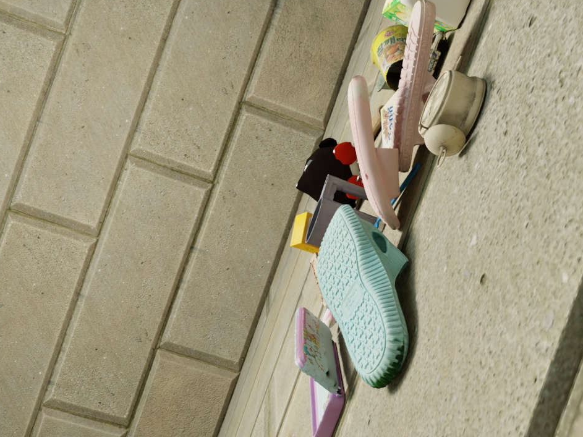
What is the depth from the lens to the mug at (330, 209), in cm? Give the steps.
Opposite edges: (343, 179), (318, 246)
Actual size across the line of sight ≈ 12.1 cm
Size in pixels = √((343 − 318)² + (246 − 179)²) = 72 px
Focal length ≈ 570 px
Distance = focal length × actual size / size in pixels = 570 × 12.1 / 72 = 95.8 cm
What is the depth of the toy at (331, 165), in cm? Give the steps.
Opposite edges: (335, 140), (313, 199)
Actual size across the line of sight ≈ 13.7 cm
Size in pixels = √((335 − 313)² + (199 − 140)²) = 63 px
Distance = focal length × actual size / size in pixels = 570 × 13.7 / 63 = 124.0 cm
